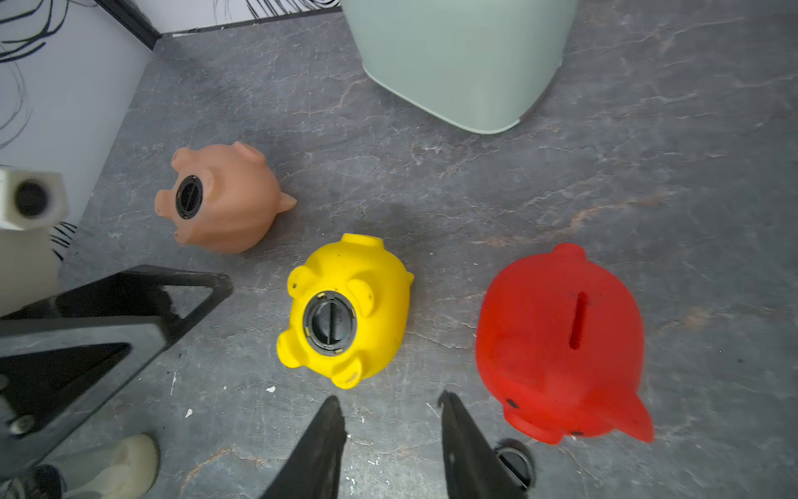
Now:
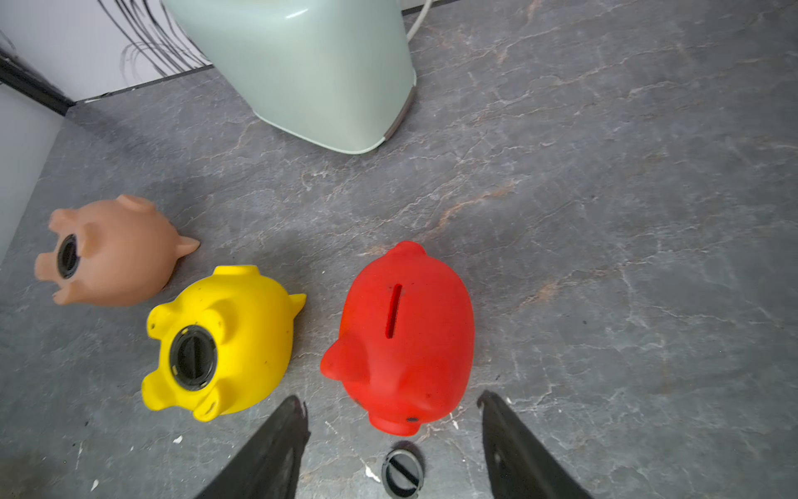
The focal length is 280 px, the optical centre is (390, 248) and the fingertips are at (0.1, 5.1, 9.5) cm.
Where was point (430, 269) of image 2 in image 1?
[605, 279]
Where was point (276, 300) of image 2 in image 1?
[402, 277]
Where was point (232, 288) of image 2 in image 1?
[370, 261]
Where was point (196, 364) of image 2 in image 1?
[330, 330]
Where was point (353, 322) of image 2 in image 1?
[517, 321]
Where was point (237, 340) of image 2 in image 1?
[378, 314]
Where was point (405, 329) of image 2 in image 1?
[593, 342]
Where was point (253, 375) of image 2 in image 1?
[383, 350]
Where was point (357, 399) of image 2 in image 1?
[509, 399]
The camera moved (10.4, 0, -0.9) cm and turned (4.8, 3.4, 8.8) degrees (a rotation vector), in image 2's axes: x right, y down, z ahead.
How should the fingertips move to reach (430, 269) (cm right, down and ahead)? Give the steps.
Match in image 1: (605, 279)
Lens distortion: small
With the camera's turn undone = (605, 279) rotated by (-4.8, -3.4, -8.8) degrees = (585, 270)
Disparity in x = 585 − 430 = 155 px
Pixels from centre = 585 − 390 = 195 px
Depth = (focal length × move right − pixels from centre × move ahead) / disparity = (280 × 10.4 − 195 × (-0.9)) / 155 = (2912 − (-175.5)) / 155 = 3087.5 / 155 = 19.9 cm
Right of the camera = (x − centre x) × depth / focal length = (430 − 390) × 19.9 / 280 = 2.8 cm
Down from the camera = (y − centre y) × depth / focal length = (269 − 248) × 19.9 / 280 = 1.5 cm
From the fingertips = (right, down, depth) − fingertips = (2.8, 1.5, 19.9) − (0.1, 5.1, 9.5) = (2.7, -3.6, 10.4) cm
Would the fingertips close on that exact spot? no
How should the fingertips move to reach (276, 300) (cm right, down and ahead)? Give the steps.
Match in image 1: (402, 277)
Lens distortion: small
With the camera's turn undone = (402, 277) rotated by (-4.8, -3.4, -8.8) degrees = (392, 300)
Disparity in x = 392 − 276 = 116 px
Pixels from centre = 392 − 390 = 2 px
Depth = (focal length × move right − pixels from centre × move ahead) / disparity = (280 × 10.4 − 2 × (-0.9)) / 116 = (2912 − (-1.8)) / 116 = 2913.8 / 116 = 25.1 cm
Right of the camera ≈ -10.2 cm
Down from the camera ≈ 4.3 cm
From the fingertips = (right, down, depth) − fingertips = (-10.2, 4.3, 25.1) − (0.1, 5.1, 9.5) = (-10.3, -0.8, 15.6) cm
Would the fingertips close on that exact spot? no
